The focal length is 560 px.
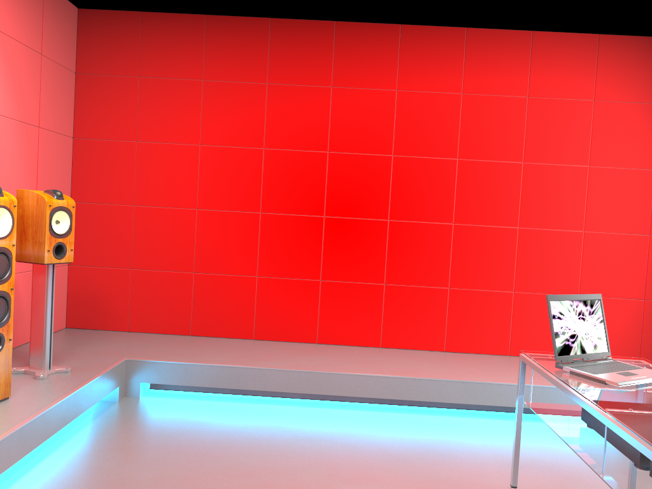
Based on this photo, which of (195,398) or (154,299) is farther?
(154,299)

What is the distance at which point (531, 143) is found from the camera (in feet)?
14.2

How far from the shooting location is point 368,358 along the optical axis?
13.3ft

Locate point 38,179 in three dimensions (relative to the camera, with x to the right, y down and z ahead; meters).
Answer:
(-2.01, -0.46, 3.95)

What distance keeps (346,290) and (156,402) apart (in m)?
1.61

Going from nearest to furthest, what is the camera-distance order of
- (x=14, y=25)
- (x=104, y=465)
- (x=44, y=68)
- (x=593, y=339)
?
(x=593, y=339)
(x=104, y=465)
(x=14, y=25)
(x=44, y=68)

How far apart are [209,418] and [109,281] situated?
1664mm

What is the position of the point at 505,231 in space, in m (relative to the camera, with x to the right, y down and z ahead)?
(1.39, -0.10, 4.36)

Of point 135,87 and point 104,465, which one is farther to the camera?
point 135,87

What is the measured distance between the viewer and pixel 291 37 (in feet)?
14.2

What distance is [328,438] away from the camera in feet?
10.4

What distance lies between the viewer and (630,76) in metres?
4.28

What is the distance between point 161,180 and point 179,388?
1.61 meters

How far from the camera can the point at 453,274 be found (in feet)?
14.4

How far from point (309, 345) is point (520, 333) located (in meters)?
1.64

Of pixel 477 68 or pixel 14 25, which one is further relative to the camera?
pixel 477 68

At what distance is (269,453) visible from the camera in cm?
293

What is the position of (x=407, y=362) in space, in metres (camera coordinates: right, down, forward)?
(0.57, 0.84, 4.00)

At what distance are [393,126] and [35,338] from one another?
2844 millimetres

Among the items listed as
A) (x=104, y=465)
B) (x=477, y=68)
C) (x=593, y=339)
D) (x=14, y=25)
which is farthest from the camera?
(x=477, y=68)

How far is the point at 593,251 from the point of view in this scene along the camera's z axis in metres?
4.34

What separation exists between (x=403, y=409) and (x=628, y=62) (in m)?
3.09

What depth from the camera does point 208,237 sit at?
4.42m
